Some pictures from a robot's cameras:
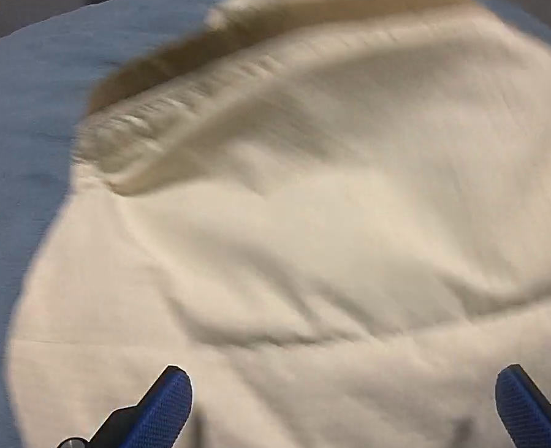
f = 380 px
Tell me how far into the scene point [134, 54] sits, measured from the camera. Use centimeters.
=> Roughly 44.3 centimeters
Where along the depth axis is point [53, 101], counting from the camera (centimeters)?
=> Roughly 39.7 centimeters
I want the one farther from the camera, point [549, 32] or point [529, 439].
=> Point [549, 32]
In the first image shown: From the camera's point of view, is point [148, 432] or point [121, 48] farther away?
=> Point [121, 48]
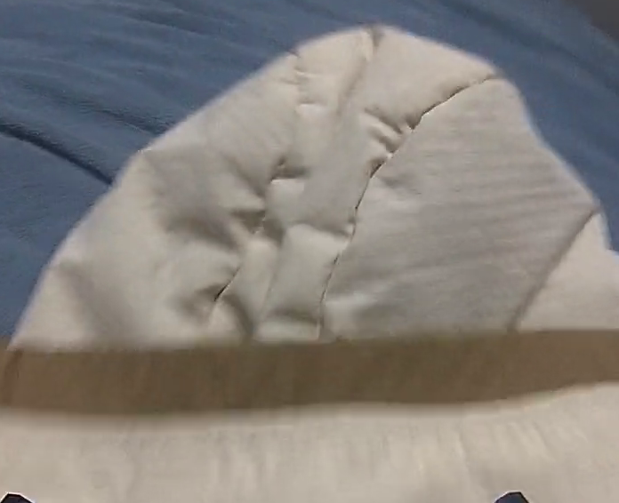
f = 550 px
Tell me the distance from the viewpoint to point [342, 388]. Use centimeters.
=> Roughly 16.6 centimeters
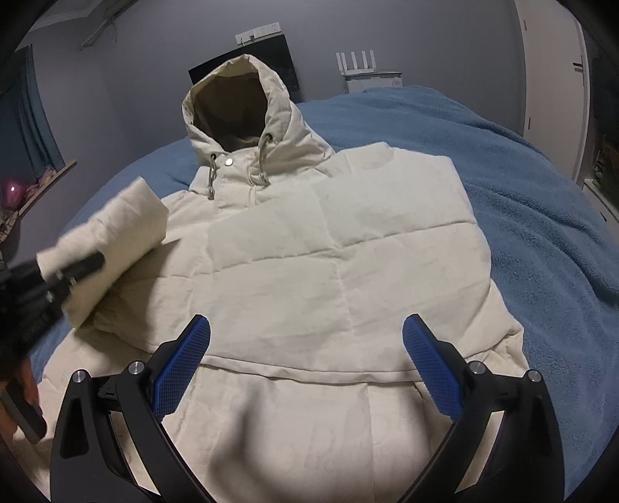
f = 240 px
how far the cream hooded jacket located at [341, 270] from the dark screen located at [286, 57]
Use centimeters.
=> Roughly 162.1 centimeters
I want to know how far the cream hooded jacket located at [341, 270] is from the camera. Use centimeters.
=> Roughly 19.1 centimeters
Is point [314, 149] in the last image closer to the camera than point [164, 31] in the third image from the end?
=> Yes
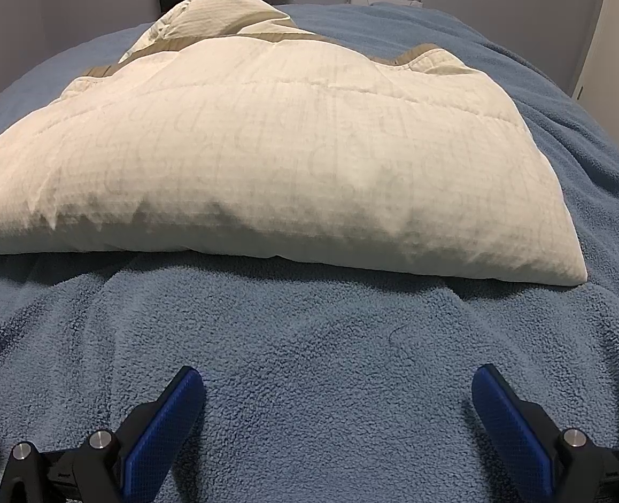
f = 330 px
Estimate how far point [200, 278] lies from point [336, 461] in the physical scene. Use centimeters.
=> Roughly 10.1 centimeters
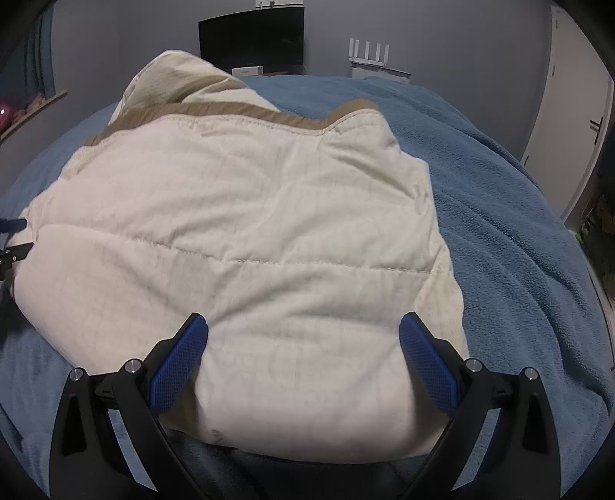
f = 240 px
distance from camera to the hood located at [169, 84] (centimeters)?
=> Roughly 19.0 centimeters
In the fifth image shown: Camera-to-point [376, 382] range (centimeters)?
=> Roughly 9.3 centimeters
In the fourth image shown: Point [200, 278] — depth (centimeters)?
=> Roughly 15.3 centimeters
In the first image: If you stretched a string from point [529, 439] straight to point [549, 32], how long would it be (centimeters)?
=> Roughly 75.8 centimeters
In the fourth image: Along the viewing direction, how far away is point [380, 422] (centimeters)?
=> Roughly 10.9 centimeters
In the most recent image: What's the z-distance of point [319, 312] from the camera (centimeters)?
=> Roughly 11.5 centimeters
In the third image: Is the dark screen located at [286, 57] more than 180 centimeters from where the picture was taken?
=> No
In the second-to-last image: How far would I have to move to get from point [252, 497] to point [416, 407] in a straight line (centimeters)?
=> Roughly 7.0 centimeters
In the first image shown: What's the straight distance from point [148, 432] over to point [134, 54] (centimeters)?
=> Roughly 48.5 centimeters
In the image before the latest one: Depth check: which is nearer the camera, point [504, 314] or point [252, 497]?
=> Point [252, 497]
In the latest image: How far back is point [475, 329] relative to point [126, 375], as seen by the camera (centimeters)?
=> Roughly 8.7 centimeters
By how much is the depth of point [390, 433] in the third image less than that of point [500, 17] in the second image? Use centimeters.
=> 38.0 centimeters
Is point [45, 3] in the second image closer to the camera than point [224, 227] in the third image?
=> No
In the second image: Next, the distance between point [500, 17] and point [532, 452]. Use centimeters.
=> Roughly 46.7 centimeters
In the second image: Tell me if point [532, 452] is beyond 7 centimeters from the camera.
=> Yes
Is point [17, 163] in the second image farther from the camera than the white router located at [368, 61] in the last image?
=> No
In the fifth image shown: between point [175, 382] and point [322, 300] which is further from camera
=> Point [322, 300]
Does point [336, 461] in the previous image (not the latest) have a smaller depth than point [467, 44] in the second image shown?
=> Yes
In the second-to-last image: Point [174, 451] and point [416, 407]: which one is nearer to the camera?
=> Point [174, 451]
